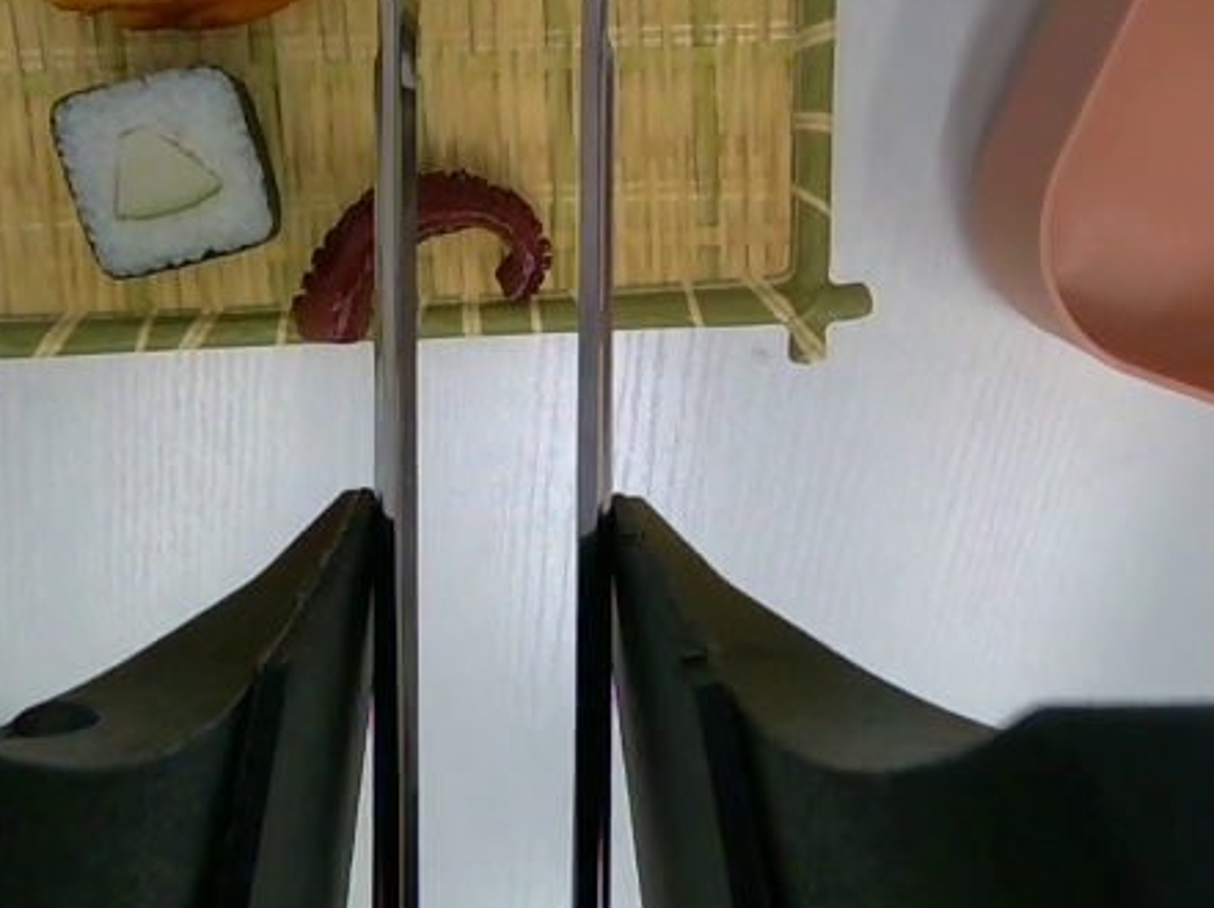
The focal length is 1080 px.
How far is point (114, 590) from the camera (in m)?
0.29
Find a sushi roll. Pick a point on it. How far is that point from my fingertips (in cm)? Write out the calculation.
Where the fingertips would meet: pixel (499, 526), depth ≈ 14.9 cm
Sushi roll: pixel (163, 149), depth ≈ 23.0 cm
Ahead = object depth − fingertip depth = 23.0 − 14.9 = 8.1 cm
Right of the fingertips ≈ -7.3 cm
Down from the fingertips ≈ -7.0 cm
Total distance = √(ahead² + right² + down²) = √(8.1² + (-7.3)² + (-7.0)²) = 13.0 cm
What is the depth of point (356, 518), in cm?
13.3
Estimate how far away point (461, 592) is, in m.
0.29
